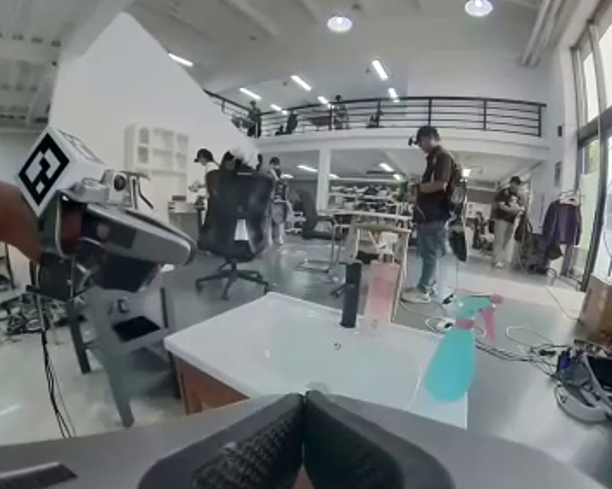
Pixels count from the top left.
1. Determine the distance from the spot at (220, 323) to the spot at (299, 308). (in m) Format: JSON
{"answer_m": 0.26}
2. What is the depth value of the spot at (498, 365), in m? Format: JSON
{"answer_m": 1.38}
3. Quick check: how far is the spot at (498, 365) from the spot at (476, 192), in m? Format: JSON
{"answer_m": 6.03}
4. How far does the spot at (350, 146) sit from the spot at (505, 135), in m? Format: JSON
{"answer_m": 3.83}
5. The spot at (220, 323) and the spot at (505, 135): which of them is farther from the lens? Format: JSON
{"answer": "spot at (505, 135)"}
